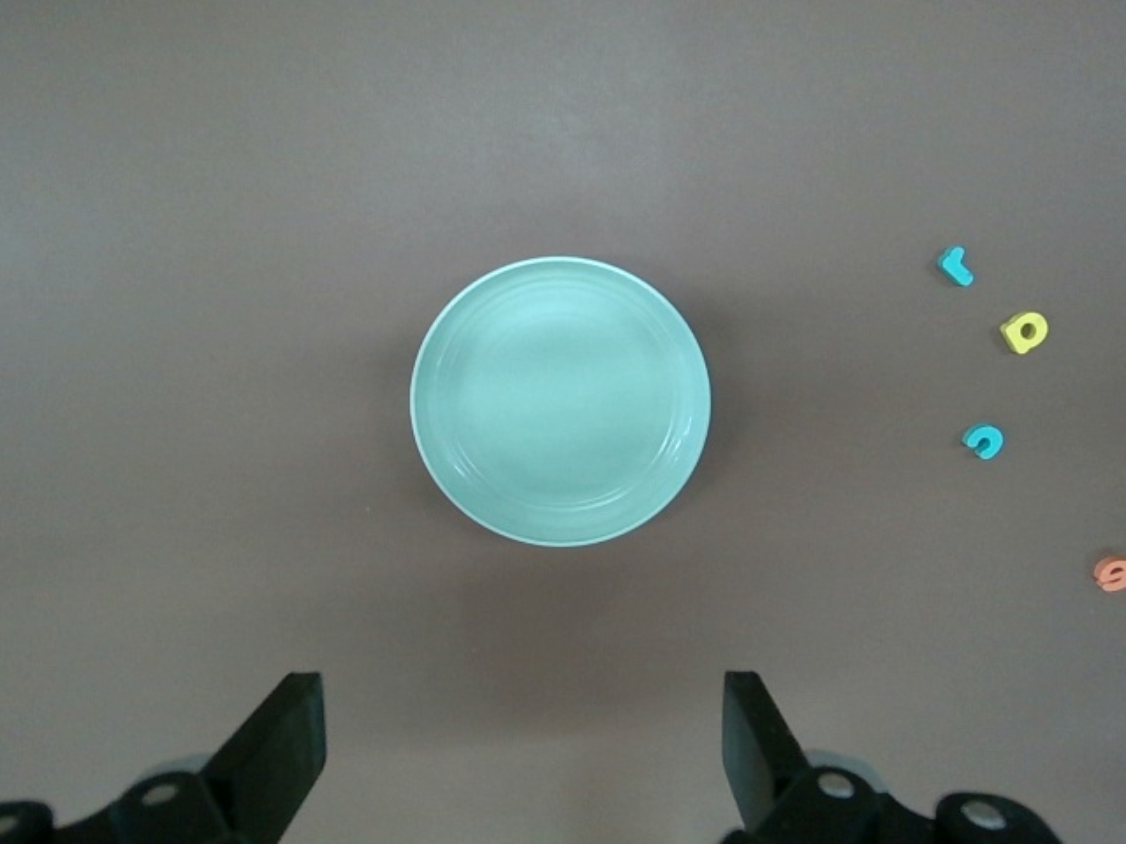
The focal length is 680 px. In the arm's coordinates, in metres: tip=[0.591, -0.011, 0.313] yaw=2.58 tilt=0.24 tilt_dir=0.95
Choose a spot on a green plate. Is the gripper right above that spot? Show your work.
Green plate: at (560, 394)
Where the gripper would land: (557, 374)
Offset right in the picture ≈ 0.001 m
Offset up in the picture ≈ -0.013 m
Picture right, in the arm's axes = (cos(yaw), sin(yaw)) = (cos(2.58), sin(2.58)) = (-0.846, 0.533)
Picture up, in the arm's axes = (-sin(yaw), cos(yaw)) = (-0.533, -0.846)
Move = offset right × picture right + offset up × picture up = 0.001 × (-0.846, 0.533) + (-0.013) × (-0.533, -0.846) = (0.006, 0.012) m
New position = tip + move = (0.591, -0.011) + (0.006, 0.012) = (0.597, 0.001) m
Distance to move = √(0.006² + 0.012²) = 0.013 m
Lined up (within 0.02 m)? 0.013 < 0.02, so yes
